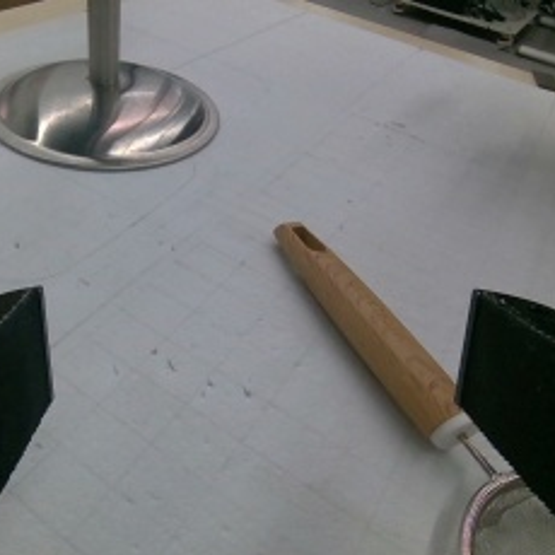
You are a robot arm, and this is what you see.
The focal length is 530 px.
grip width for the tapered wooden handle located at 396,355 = 19 mm
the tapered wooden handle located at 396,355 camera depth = 195 mm
